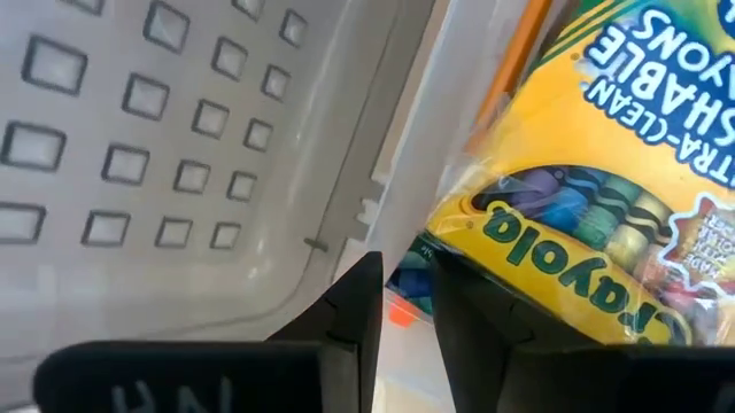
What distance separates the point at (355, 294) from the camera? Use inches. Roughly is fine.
3 in
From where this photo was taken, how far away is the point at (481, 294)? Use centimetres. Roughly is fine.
8 cm
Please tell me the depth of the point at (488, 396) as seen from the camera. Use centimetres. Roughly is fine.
6 cm
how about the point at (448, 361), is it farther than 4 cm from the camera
yes
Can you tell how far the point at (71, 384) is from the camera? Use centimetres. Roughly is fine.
4 cm
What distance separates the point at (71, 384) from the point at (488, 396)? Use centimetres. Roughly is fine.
6 cm
